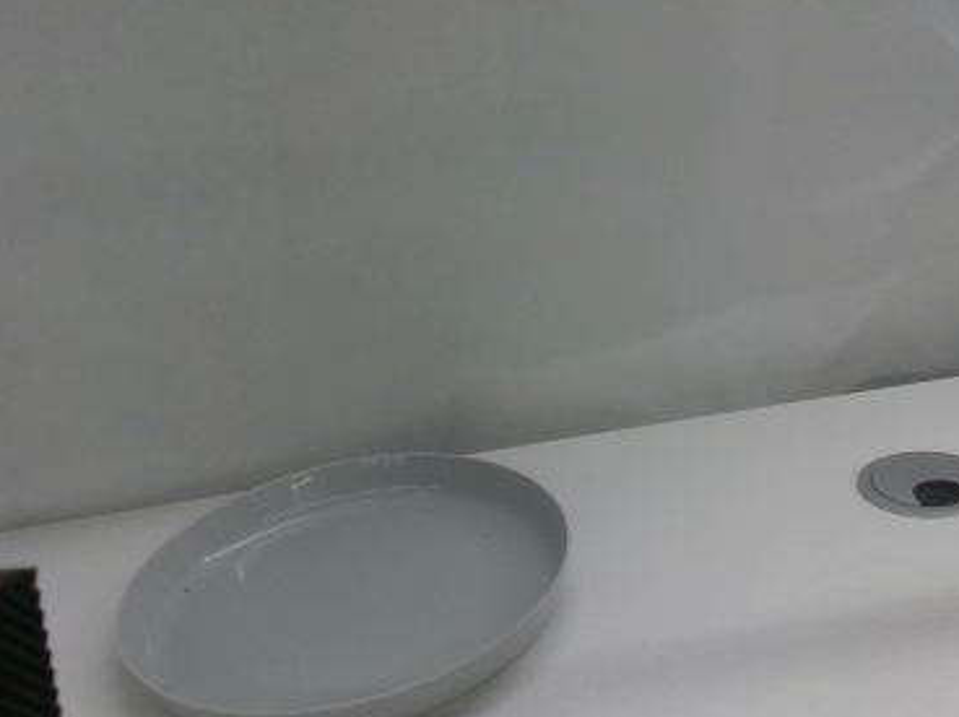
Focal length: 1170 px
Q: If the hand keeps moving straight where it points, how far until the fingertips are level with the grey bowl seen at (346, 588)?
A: 33.3 cm
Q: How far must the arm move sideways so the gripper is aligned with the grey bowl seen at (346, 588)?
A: left by 7.2 cm
